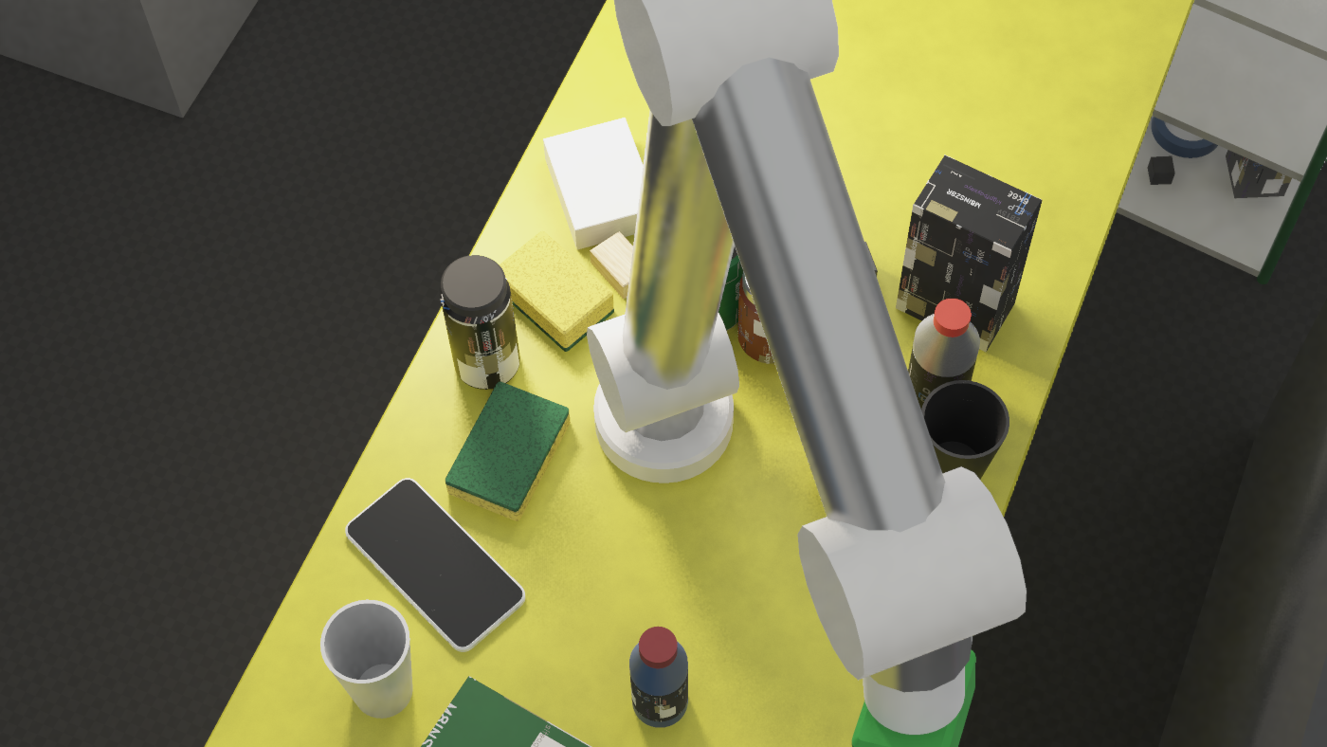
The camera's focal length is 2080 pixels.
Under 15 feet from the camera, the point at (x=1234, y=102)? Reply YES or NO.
YES
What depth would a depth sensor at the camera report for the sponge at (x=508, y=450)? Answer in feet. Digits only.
5.9
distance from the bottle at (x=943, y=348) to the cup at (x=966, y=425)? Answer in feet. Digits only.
0.3
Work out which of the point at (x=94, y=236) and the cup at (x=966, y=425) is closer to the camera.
cup at (x=966, y=425)
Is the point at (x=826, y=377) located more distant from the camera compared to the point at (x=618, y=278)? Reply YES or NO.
NO
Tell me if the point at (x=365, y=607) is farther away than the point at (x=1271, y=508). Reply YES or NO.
NO
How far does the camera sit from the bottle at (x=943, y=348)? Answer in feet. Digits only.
5.7
